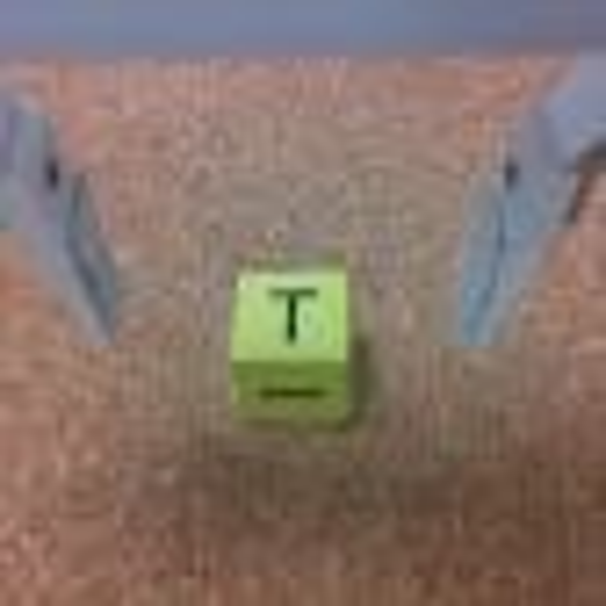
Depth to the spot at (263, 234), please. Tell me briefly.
29.5 centimetres from the camera.
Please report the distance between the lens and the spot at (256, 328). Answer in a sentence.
It's 22.3 centimetres away.
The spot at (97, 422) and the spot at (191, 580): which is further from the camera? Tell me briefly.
the spot at (97, 422)
